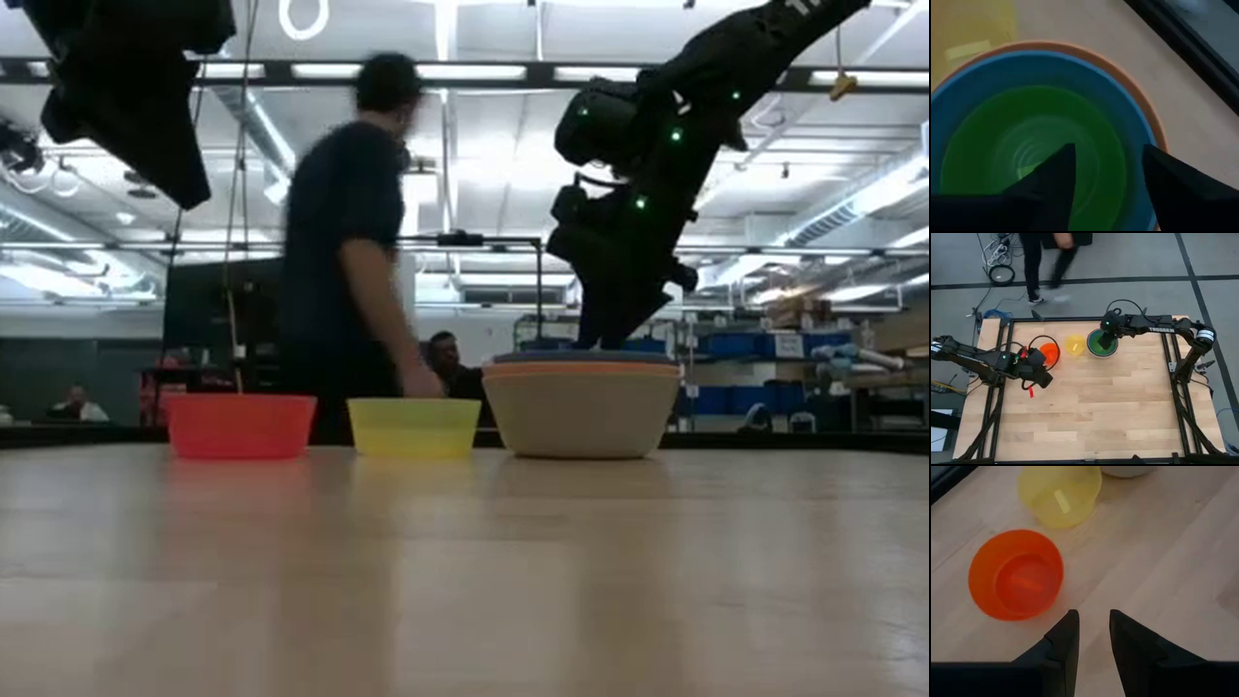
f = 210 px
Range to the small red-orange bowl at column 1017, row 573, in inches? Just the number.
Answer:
12
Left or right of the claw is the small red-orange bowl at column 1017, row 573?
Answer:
left
